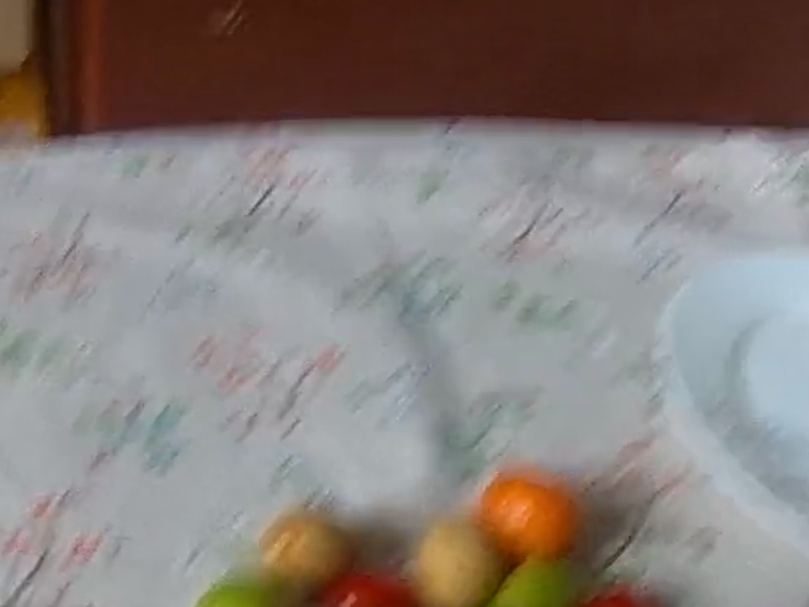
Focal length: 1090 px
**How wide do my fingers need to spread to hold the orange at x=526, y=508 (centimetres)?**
roughly 3.2 centimetres

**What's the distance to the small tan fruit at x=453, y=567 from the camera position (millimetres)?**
I'd say 313 millimetres.

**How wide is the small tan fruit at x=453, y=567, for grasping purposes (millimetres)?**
Close to 26 millimetres.

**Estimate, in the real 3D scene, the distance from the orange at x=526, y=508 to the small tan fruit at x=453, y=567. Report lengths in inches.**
Somewhere around 1.3 inches.

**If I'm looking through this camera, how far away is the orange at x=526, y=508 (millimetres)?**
331 millimetres from the camera.

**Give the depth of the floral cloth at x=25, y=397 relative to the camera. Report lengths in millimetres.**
It's roughly 358 millimetres from the lens.

